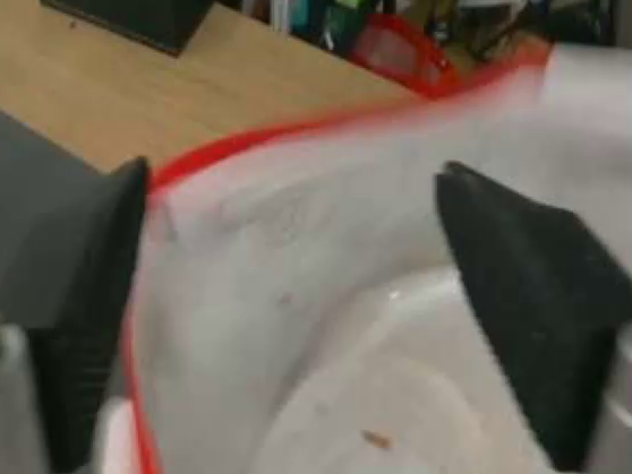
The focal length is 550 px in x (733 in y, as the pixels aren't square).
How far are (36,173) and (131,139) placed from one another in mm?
99

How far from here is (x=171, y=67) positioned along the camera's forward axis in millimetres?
630

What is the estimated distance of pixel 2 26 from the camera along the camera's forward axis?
2.045 feet

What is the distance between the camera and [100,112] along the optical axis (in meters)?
0.577

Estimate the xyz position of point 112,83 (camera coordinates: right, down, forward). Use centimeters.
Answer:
(-23.3, -13.2, 60.2)

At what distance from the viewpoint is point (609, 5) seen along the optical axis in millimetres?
1931

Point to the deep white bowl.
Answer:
[383, 429]

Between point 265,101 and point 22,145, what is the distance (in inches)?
10.46

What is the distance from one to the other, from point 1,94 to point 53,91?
5.7cm

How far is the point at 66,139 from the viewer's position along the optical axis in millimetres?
551

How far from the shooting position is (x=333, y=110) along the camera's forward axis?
63.0 centimetres

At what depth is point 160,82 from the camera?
61.6 centimetres

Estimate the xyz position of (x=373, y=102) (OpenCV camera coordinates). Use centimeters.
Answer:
(6.4, -11.7, 64.3)

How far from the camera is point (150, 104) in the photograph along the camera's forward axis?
594 mm
